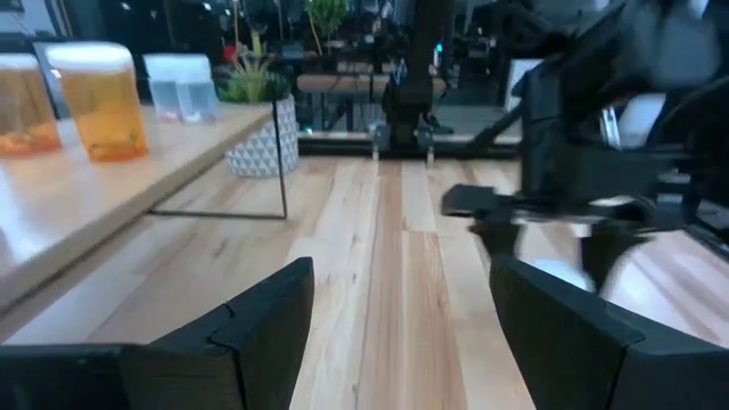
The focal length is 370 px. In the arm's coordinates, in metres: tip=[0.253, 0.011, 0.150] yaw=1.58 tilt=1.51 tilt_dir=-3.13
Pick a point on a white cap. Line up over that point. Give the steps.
White cap: at (84, 56)
Where the gripper would land: below the image
Gap right in the image ≈ -0.198 m
Gap up in the image ≈ 0.168 m
Image right, in the arm's axes = (cos(yaw), sin(yaw)) = (cos(1.58), sin(1.58)) = (-0.009, 1.000)
Image up, in the arm's axes = (-sin(yaw), cos(yaw)) = (-1.000, -0.009)
Move = gap right · image right + gap up · image up = -0.198 · (-0.009, 1.000) + 0.168 · (-1.000, -0.009) = (-0.166, -0.200) m
Goal = tip + move = (0.253, 0.011) + (-0.166, -0.200) = (0.087, -0.189) m
Length of the move = √((-0.166)² + (-0.200)²) = 0.260 m
Lined up before the move (within 0.02 m)? 0.260 ≥ 0.02, so no
